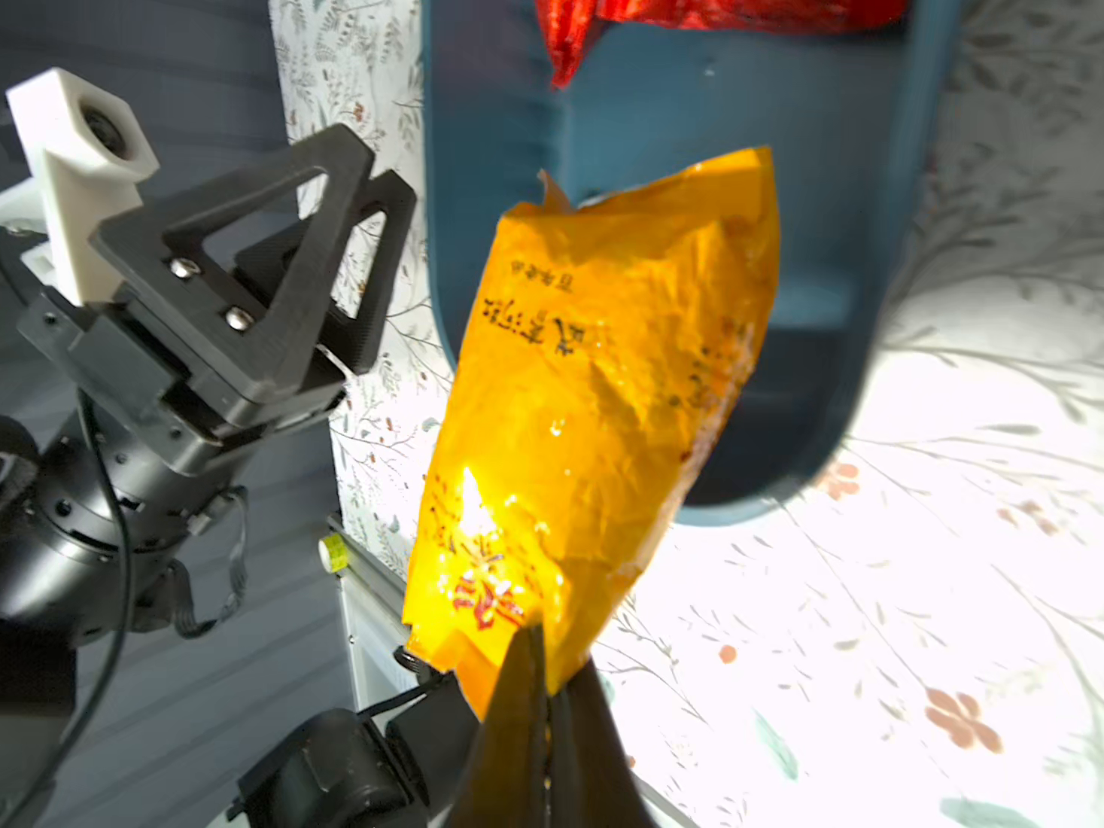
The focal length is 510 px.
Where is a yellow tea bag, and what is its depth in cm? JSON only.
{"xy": [603, 394], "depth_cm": 8.0}
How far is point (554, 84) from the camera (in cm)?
20.1
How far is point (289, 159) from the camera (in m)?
0.16
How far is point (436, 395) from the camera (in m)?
0.36
